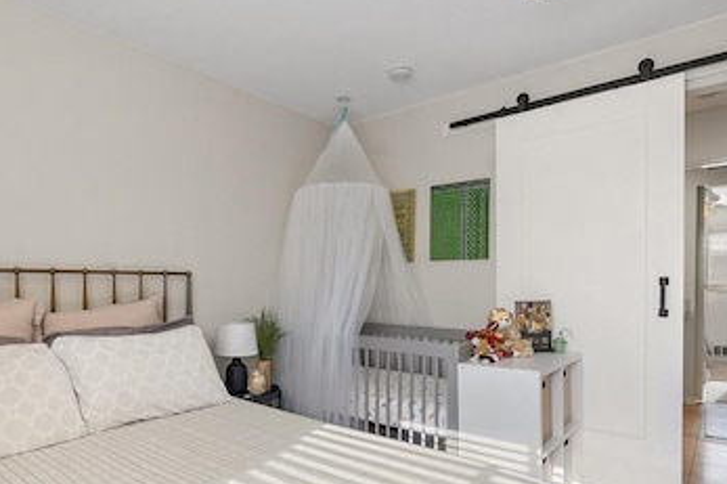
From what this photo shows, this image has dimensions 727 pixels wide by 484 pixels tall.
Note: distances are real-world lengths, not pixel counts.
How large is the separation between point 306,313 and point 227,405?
3.01 ft

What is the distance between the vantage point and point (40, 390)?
1668 mm

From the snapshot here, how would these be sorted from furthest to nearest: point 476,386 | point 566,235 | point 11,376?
point 566,235, point 476,386, point 11,376

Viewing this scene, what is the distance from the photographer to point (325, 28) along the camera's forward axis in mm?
2723

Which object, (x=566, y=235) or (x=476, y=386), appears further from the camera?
(x=566, y=235)

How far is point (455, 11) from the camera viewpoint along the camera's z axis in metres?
2.63

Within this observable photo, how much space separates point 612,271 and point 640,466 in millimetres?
1139

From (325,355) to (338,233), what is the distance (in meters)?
0.78

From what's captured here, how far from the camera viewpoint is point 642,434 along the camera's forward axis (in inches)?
108

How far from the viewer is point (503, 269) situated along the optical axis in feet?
10.9

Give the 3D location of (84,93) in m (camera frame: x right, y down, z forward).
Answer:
(-1.50, -0.77, 2.57)

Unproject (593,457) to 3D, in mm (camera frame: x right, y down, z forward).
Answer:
(1396, 1343, 2875)

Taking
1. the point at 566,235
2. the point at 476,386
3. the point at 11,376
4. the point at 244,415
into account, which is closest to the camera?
the point at 11,376

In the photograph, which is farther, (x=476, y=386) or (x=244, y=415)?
(x=476, y=386)

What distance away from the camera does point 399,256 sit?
132 inches

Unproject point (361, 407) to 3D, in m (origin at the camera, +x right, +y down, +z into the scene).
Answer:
(-0.02, 1.03, 2.81)

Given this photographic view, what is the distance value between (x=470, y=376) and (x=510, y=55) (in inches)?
76.9

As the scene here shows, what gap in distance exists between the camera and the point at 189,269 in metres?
3.02

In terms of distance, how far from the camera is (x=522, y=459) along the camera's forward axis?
232 cm

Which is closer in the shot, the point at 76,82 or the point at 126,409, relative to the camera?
the point at 126,409

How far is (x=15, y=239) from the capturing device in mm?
2234

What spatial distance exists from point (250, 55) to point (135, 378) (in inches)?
78.8

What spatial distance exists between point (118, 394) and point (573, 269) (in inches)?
104
